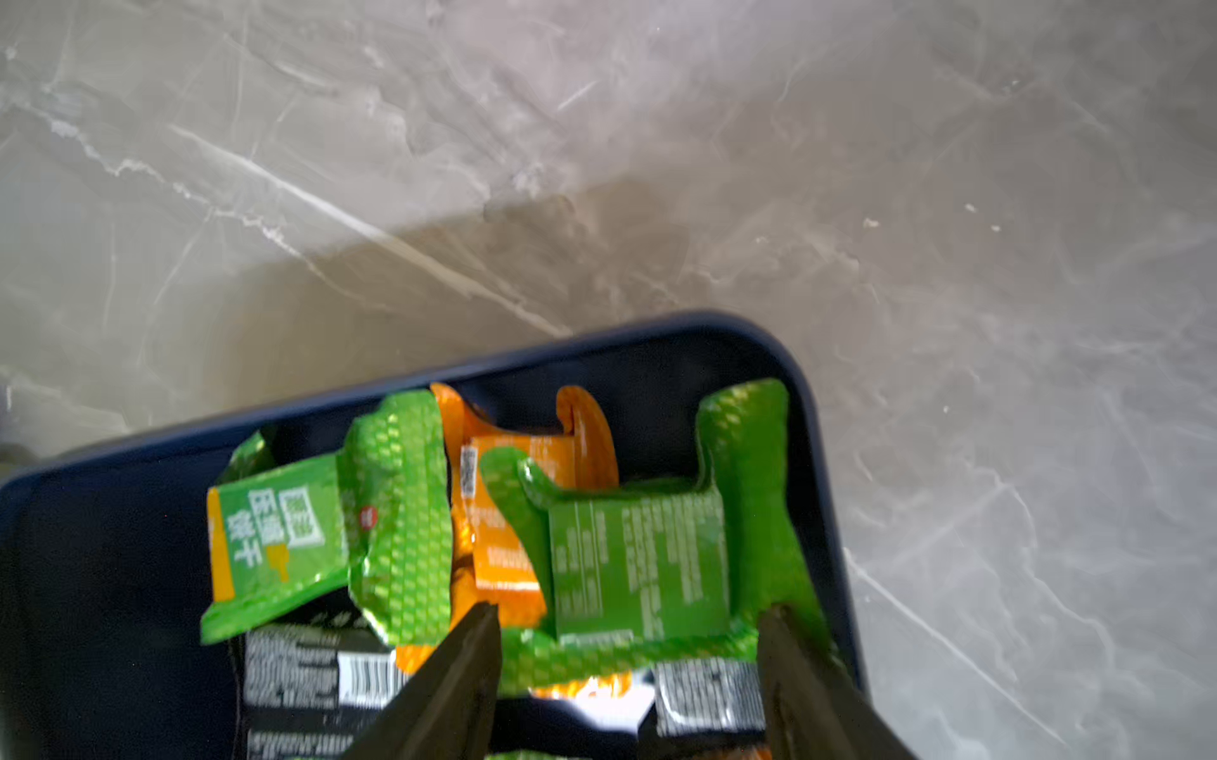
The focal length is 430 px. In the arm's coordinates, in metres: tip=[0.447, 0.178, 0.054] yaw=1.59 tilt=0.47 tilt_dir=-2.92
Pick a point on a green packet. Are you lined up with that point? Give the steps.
Green packet: pixel (314, 526)
Where the gripper would land: (631, 544)
Error right in the image ≈ -0.087 m
Error up in the image ≈ 0.012 m
Image right, in the arm's axes = (cos(yaw), sin(yaw)) = (cos(1.59), sin(1.59)) = (-0.019, 1.000)
Image up, in the arm's axes = (-sin(yaw), cos(yaw)) = (-1.000, -0.019)
Move = error right * image right + error up * image up = -0.087 * (-0.019, 1.000) + 0.012 * (-1.000, -0.019) = (-0.010, -0.087) m
Goal = tip + move = (0.447, 0.178) + (-0.010, -0.087) = (0.437, 0.091) m
Length of the move = sqrt((-0.010)^2 + (-0.087)^2) = 0.088 m
Lined up (within 0.02 m)? 0.088 >= 0.02, so no
